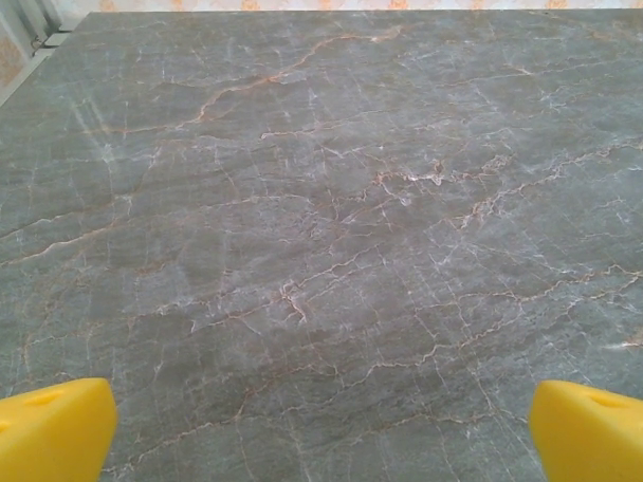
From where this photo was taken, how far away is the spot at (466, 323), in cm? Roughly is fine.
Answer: Roughly 18 cm.
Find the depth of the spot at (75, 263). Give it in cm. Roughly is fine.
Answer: Roughly 21 cm.
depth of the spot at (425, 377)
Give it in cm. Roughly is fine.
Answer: Roughly 17 cm.
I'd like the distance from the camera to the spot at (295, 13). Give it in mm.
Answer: Roughly 375 mm.
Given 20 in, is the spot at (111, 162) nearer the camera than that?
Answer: Yes.
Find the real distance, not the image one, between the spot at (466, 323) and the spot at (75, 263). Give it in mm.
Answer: Roughly 191 mm.
